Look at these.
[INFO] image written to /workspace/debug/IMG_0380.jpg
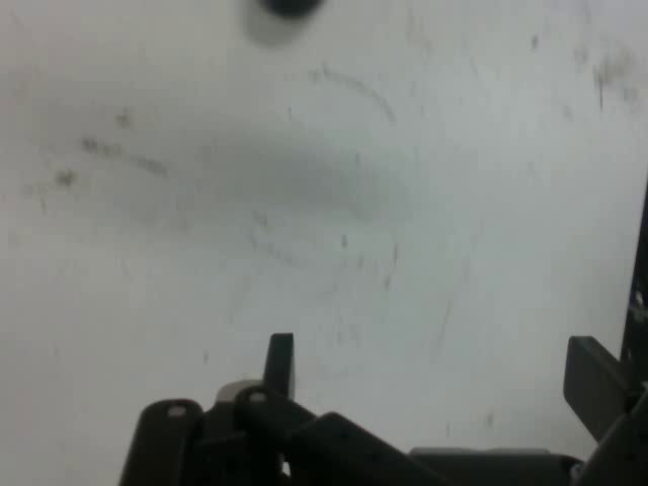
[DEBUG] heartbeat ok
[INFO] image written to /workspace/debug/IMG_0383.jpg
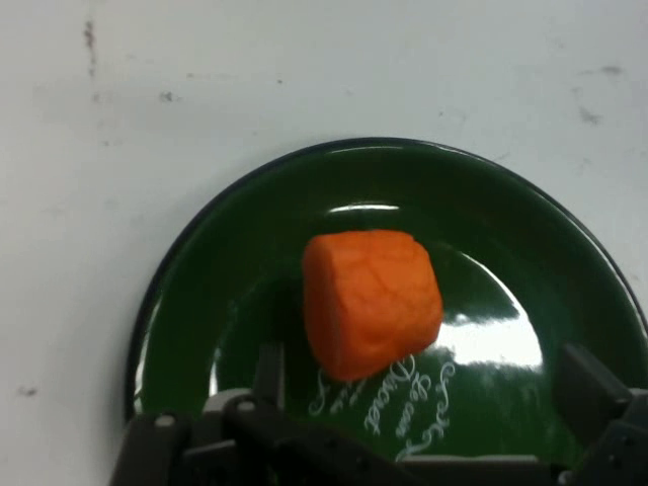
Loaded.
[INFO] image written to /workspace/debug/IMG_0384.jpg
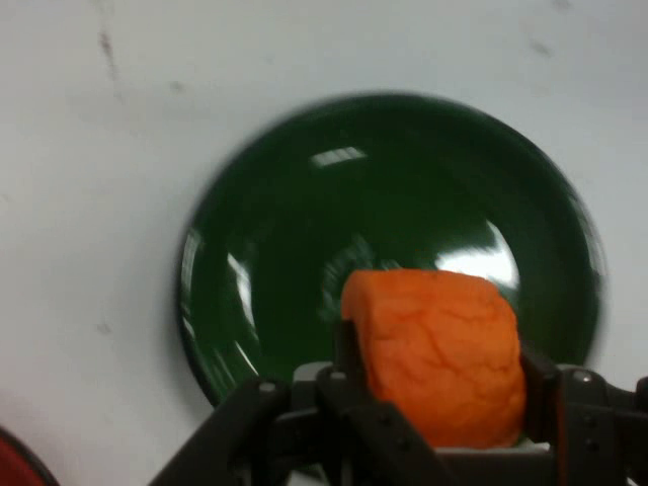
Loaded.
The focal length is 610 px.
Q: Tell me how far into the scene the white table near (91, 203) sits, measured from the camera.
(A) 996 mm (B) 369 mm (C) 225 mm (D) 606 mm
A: B
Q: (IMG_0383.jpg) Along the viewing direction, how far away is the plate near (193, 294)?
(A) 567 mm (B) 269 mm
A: B
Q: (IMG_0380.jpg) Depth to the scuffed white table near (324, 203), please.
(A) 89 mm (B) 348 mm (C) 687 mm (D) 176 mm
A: B
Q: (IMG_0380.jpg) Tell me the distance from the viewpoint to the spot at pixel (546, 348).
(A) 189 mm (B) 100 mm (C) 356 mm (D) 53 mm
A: C
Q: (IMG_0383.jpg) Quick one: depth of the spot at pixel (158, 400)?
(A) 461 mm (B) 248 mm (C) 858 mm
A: B
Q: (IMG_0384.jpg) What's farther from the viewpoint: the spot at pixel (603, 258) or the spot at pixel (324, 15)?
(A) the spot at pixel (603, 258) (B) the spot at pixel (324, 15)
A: B
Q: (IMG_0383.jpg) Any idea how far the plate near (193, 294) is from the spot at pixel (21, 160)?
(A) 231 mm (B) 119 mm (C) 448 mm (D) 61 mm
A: B
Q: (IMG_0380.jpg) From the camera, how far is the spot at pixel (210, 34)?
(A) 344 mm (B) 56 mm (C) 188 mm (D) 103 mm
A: A
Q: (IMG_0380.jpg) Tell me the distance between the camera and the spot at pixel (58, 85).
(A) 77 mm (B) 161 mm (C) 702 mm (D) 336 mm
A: D
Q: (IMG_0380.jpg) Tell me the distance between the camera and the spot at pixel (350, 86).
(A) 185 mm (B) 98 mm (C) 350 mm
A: C
